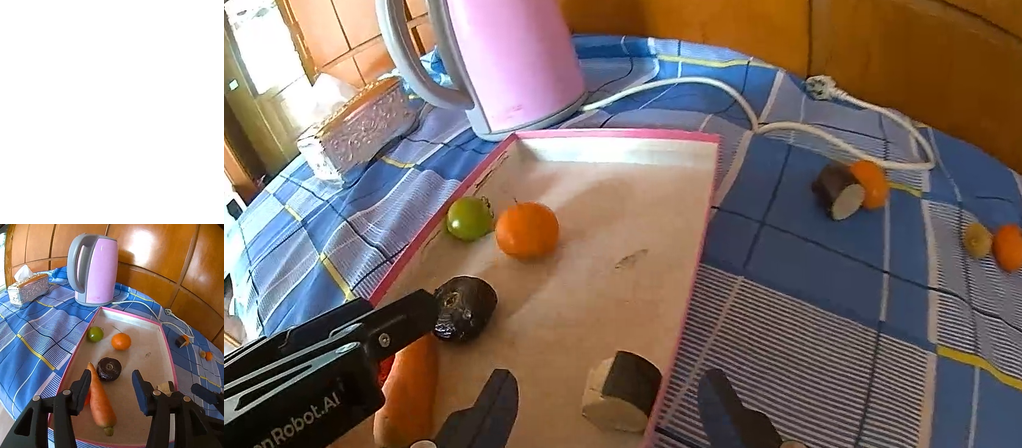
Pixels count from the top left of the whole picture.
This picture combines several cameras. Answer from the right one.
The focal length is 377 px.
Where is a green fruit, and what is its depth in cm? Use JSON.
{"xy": [469, 219], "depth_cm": 25.2}
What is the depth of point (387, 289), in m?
0.218
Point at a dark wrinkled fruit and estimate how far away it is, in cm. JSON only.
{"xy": [465, 307], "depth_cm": 19.8}
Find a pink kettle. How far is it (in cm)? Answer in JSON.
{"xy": [492, 32], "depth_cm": 28.9}
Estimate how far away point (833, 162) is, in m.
0.260
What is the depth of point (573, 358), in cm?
19.1
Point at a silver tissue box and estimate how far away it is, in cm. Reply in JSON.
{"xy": [361, 130], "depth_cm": 41.8}
